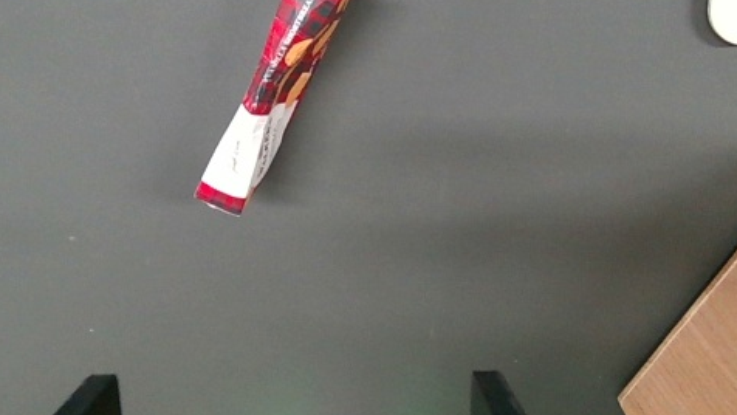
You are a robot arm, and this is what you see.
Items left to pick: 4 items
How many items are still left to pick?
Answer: 4 items
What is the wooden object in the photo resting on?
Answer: It is resting on a plain grey surface.
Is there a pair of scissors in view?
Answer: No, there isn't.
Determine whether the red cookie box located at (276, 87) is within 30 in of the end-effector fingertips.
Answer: yep
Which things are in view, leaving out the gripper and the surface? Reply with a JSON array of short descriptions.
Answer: ["red plaid and white package with almonds pictured on it", "light brown wood-grain object", "white rounded object"]
